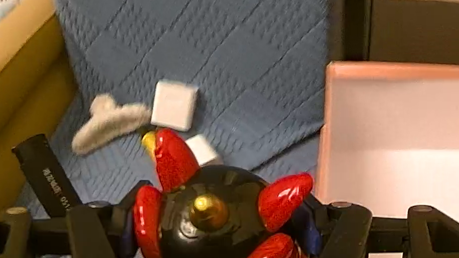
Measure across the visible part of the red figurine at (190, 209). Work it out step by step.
Physical size: about 4.5 cm
Edge pixels: (134, 205), (290, 218)
Apparent size = sqrt((290 - 134)^2 + (218 - 205)^2) = 157 px
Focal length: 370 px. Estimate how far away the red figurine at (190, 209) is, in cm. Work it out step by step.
Distance = focal length * physical size / apparent size = 370 * 4.5 / 157 = 10.6 cm
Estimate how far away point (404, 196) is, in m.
0.326
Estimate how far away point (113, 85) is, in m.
0.447
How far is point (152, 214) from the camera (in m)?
0.102
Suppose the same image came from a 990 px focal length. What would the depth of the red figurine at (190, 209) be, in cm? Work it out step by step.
Distance = focal length * physical size / apparent size = 990 * 4.5 / 157 = 28.4 cm
